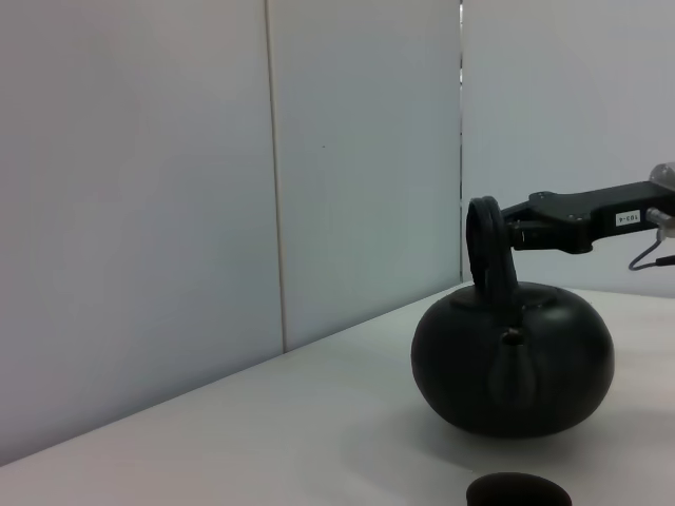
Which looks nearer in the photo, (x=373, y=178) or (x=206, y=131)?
(x=206, y=131)

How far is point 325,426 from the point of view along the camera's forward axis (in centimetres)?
48.9

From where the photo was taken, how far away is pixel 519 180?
0.92 meters

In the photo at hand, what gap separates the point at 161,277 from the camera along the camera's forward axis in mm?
543

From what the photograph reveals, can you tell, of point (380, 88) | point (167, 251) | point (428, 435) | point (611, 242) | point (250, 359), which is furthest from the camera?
point (611, 242)

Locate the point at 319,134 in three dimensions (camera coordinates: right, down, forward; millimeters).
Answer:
(-12, -129, 684)

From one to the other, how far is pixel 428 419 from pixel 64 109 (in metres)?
0.35

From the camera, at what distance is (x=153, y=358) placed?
1.792ft

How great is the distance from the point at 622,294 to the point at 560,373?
519 millimetres

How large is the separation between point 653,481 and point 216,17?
1.577 feet

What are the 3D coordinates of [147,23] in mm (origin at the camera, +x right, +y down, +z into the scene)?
(-143, -181, 505)

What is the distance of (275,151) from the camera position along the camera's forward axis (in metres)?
0.64

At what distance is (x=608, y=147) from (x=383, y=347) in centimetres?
41.5

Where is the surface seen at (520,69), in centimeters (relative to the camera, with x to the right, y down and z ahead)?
(25.9, -25.4, 88.1)

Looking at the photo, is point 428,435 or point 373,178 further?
point 373,178

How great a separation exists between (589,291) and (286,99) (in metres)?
0.51

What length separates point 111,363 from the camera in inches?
20.28

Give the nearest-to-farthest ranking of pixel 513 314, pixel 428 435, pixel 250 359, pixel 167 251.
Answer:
pixel 513 314 < pixel 428 435 < pixel 167 251 < pixel 250 359

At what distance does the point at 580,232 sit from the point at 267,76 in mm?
325

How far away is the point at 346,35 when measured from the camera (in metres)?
0.70

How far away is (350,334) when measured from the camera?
0.73 m

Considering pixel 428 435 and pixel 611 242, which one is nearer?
pixel 428 435

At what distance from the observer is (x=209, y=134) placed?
56.6 centimetres
